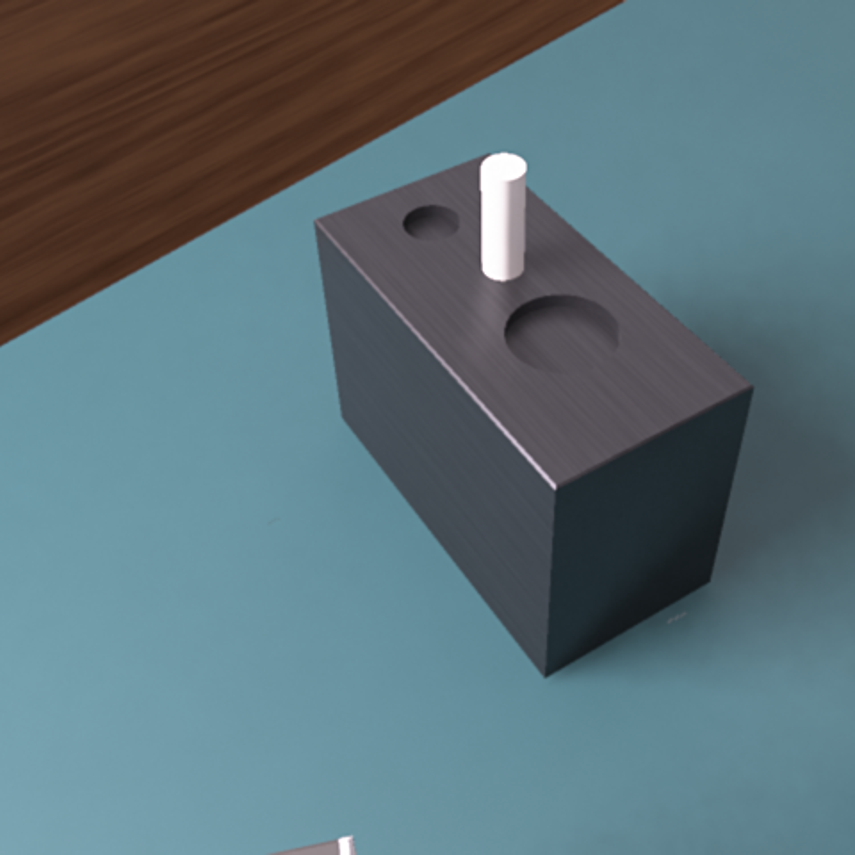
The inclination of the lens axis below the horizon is 47°.
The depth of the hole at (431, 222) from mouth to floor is 0.3 centimeters.
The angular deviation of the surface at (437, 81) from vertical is 0°.
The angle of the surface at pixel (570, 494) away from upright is 0°.
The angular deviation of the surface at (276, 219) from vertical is 90°.
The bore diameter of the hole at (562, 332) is 2.6 centimeters.
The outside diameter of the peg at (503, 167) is 0.9 centimeters.
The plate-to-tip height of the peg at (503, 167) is 2.8 centimeters.
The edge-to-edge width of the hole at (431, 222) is 1.4 centimeters.
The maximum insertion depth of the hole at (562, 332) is 0.4 centimeters.
